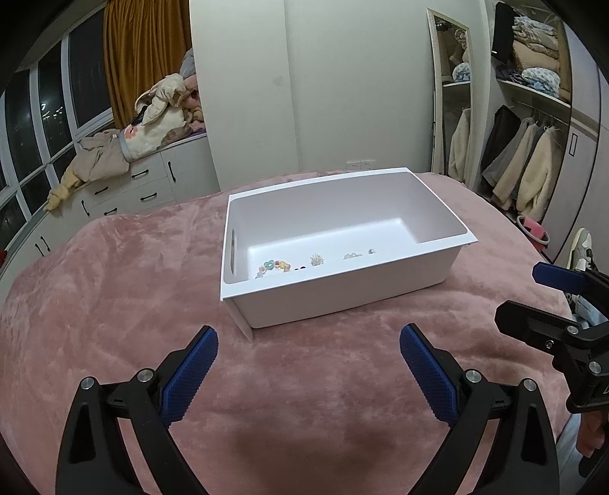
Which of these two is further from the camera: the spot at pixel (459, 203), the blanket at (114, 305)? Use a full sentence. Of the two, the spot at pixel (459, 203) and the blanket at (114, 305), the farther is the spot at pixel (459, 203).
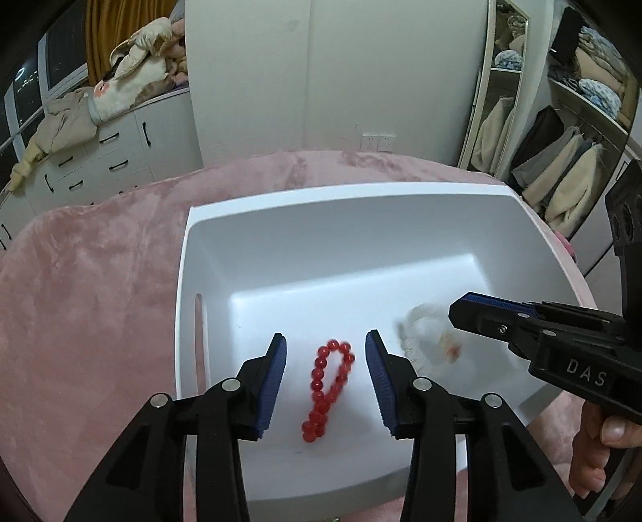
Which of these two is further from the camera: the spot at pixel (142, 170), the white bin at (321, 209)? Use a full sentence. Of the two, the spot at pixel (142, 170) and the white bin at (321, 209), the farther is the spot at pixel (142, 170).
